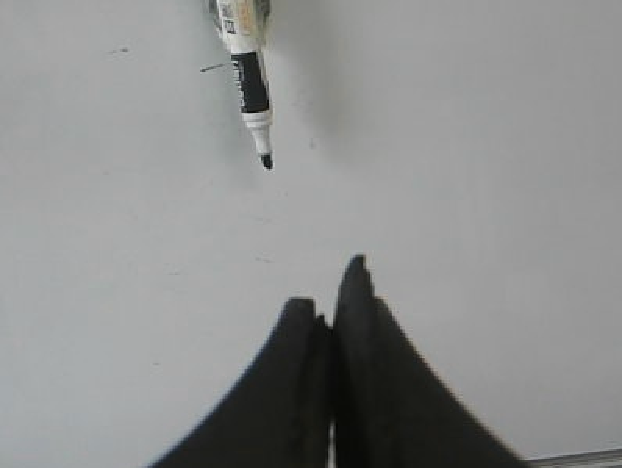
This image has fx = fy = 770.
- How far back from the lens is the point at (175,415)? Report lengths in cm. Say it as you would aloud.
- Forty-six centimetres
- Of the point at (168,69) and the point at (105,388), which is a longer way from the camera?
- The point at (105,388)
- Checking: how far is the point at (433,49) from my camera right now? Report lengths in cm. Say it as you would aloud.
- Thirty-eight centimetres
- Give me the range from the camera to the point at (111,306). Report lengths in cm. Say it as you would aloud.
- Forty-two centimetres
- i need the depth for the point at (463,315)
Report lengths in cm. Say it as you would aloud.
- Forty-five centimetres
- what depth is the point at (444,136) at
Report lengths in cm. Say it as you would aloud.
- Forty centimetres
